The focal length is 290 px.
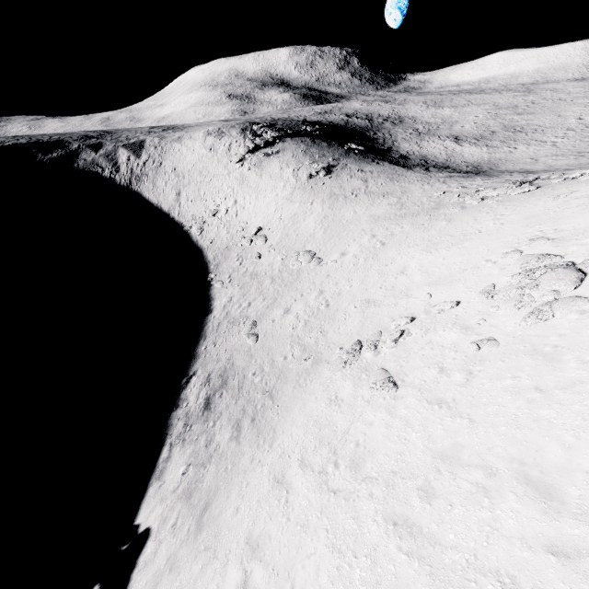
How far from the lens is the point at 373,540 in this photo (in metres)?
7.50

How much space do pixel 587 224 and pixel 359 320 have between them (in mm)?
11773

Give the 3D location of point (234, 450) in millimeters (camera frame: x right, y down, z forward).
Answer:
(-2846, 7366, 13906)

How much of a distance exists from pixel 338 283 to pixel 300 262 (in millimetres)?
6907

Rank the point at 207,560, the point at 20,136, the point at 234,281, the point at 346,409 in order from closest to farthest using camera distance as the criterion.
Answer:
the point at 207,560 < the point at 346,409 < the point at 234,281 < the point at 20,136

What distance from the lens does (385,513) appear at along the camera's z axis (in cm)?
796

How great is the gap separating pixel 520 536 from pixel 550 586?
2.88 feet

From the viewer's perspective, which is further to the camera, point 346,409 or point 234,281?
point 234,281

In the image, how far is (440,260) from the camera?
63.5 ft

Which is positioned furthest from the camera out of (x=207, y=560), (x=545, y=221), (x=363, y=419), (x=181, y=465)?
(x=545, y=221)

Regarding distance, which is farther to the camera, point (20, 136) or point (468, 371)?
point (20, 136)

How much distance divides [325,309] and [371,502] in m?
14.9

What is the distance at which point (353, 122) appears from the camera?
70375 millimetres

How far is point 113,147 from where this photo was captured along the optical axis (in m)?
50.9

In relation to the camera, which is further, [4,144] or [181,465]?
[4,144]

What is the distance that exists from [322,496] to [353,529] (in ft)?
5.82

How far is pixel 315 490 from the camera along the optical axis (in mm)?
10062

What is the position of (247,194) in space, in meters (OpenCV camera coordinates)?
(-7.05, -14.84, 43.78)

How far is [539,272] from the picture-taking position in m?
12.1

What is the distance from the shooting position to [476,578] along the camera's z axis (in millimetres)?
5688

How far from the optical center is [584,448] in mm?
6359

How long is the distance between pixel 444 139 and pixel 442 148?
632 centimetres

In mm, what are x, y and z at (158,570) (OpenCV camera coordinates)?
(-4498, 9133, 9758)
